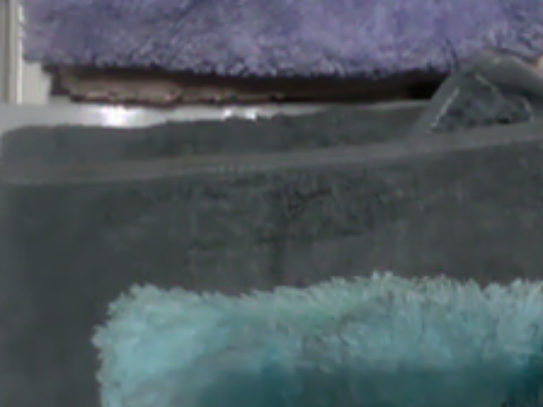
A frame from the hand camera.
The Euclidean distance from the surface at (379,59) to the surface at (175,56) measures 5.8 cm.
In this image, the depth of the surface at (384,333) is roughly 15.8 cm.
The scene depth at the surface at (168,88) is 34.1 cm.
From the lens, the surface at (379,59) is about 31.1 cm away.
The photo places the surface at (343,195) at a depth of 31.2 cm.
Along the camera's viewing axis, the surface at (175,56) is 31.4 cm out.
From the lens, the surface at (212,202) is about 30.8 cm away.
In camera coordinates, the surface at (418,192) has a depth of 31.3 cm.
